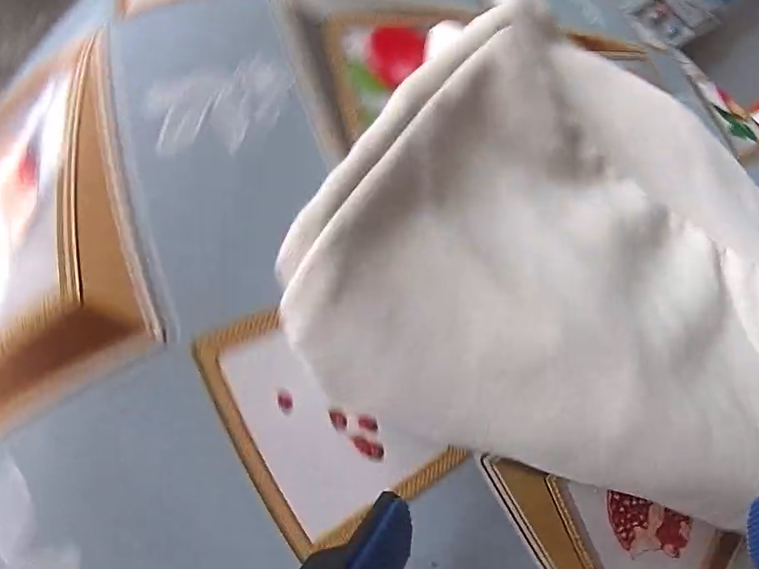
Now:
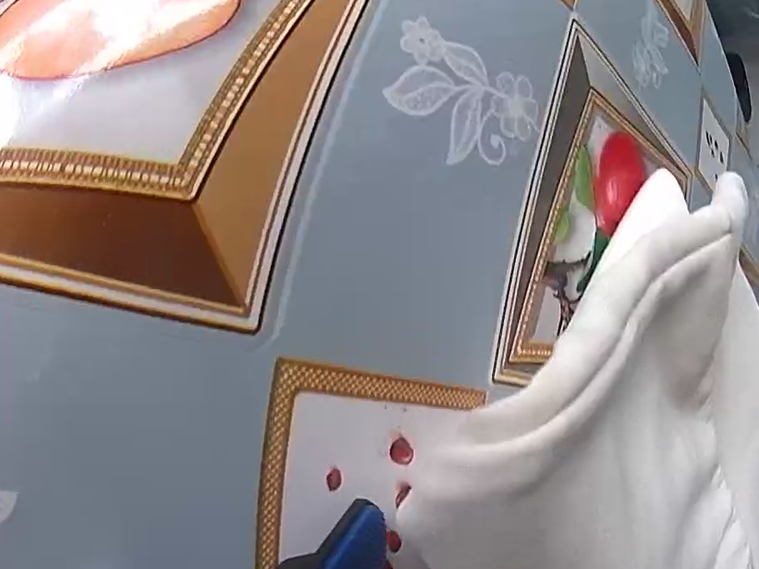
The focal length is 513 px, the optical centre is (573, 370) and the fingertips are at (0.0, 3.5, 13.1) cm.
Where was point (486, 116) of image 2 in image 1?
[243, 100]
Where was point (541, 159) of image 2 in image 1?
[310, 91]
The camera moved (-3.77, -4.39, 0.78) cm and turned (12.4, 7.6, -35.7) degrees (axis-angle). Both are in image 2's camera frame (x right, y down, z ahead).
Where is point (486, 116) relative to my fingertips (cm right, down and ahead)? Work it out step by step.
Match in image 1: (243, 100)
Lens distortion: too large to triangulate
Depth: about 13.3 cm
Right of the camera: about -2.5 cm
Down from the camera: about -7.3 cm
Offset = (right, down, depth) - fingertips = (-2.5, -7.3, 13.3) - (0.0, 3.5, 13.1) = (-2.5, -10.8, 0.2) cm
Would the fingertips close on that exact spot? no
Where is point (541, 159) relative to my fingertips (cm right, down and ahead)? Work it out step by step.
Match in image 1: (310, 91)
Lens distortion: large, but it mostly cancels out here
Corrected for the turn = (310, 91) rotated by (-12.4, -7.6, 35.7) degrees = (432, 96)
Shift in x = 432 - 541 = -109 px
Pixels from centre = 432 - 573 = -141 px
Depth = (focal length * move right - pixels from centre * move ahead) / shift = (513 * (-3.77) - (-141) * 0.78) / (-109) = (-1934.01 - (-109.98)) / (-109) = -1824.03 / (-109) = 16.7 cm
Right of the camera: about -1.1 cm
Down from the camera: about -7.3 cm
Offset = (right, down, depth) - fingertips = (-1.1, -7.3, 16.7) - (0.0, 3.5, 13.1) = (-1.1, -10.8, 3.6) cm
Would the fingertips close on that exact spot? no
